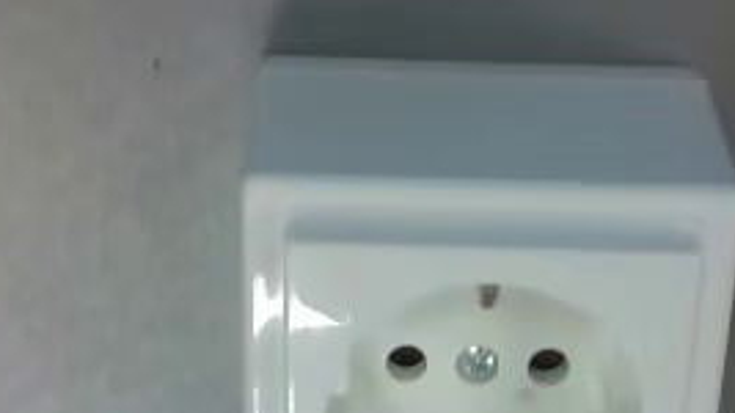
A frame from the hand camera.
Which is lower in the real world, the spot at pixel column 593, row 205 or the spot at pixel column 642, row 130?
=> The spot at pixel column 642, row 130 is lower.
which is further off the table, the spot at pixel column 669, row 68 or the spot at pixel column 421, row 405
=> The spot at pixel column 421, row 405 is higher.
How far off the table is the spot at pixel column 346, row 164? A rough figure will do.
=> Its height is 4 centimetres.
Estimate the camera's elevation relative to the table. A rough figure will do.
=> It's 23 centimetres up.
